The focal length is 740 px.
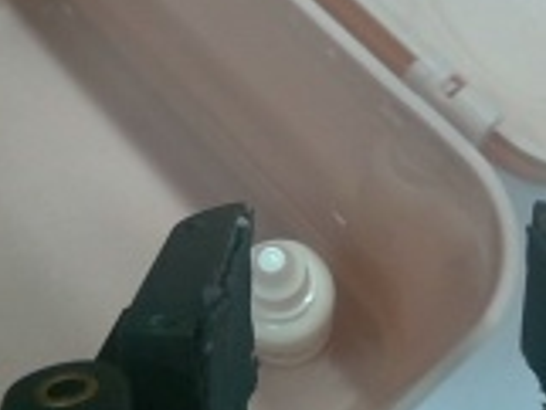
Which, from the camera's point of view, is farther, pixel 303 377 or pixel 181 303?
pixel 303 377

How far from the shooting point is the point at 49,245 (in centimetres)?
26.3

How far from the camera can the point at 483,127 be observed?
0.135 meters

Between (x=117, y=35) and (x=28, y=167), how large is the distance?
0.059 m

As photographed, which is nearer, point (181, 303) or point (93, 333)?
point (181, 303)

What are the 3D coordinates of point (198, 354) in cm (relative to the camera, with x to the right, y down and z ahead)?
(-0.7, 1.5, 7.3)

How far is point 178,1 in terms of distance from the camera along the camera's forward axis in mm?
217

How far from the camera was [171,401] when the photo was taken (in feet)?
0.240

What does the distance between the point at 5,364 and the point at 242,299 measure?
0.611 feet

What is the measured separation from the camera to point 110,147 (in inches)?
10.81

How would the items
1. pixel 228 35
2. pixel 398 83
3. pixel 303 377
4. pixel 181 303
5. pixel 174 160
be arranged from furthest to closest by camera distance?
1. pixel 174 160
2. pixel 303 377
3. pixel 228 35
4. pixel 398 83
5. pixel 181 303

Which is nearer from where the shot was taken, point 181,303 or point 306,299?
point 181,303

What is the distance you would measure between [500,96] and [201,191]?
0.125 meters

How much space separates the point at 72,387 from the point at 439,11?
5.79 inches

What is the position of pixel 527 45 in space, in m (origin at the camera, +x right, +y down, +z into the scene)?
(0.065, -0.041, 0.184)

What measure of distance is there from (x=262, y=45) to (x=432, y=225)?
6.2cm

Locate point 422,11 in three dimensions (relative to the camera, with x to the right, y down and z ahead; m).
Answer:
(0.038, -0.049, 0.185)

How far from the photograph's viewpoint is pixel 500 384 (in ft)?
0.804

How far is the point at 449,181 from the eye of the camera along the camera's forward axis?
146mm

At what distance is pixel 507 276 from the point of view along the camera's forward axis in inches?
5.06

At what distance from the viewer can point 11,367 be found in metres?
0.250

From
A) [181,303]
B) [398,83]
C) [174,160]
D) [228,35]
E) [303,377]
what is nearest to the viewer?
[181,303]

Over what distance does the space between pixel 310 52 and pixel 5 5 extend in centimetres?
17.8
